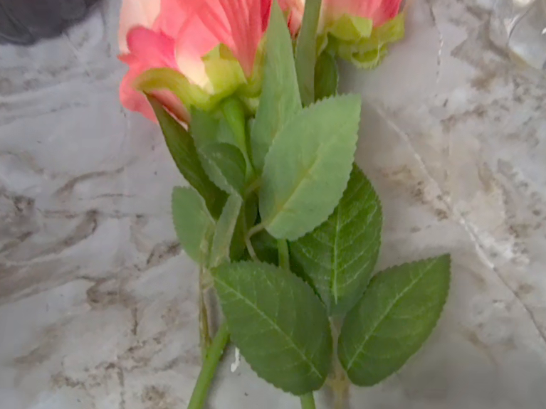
- How much distance lies between the spot at pixel [302, 297] and the spot at pixel [83, 158], point to point? Measure in metres. Digits only.
= 0.136
- How much distance lies between the spot at pixel [115, 261] and the spot at pixel [20, 365], point to point? Measure in metres. Digits only.
= 0.055
- How much distance lies between the spot at pixel [455, 1] and the spot at pixel [511, 351], point to point? Measure in metres. Digits only.
= 0.161
- The spot at pixel [115, 261] is how far from the camera? Measure in metres. Digits only.
= 0.215
- what depth is the spot at pixel [302, 297] at
Measure in metres. Digits only.
= 0.164
- Please tell me the depth of the spot at pixel [83, 158] as seen from the camera. Measure in metres. Digits only.
= 0.244
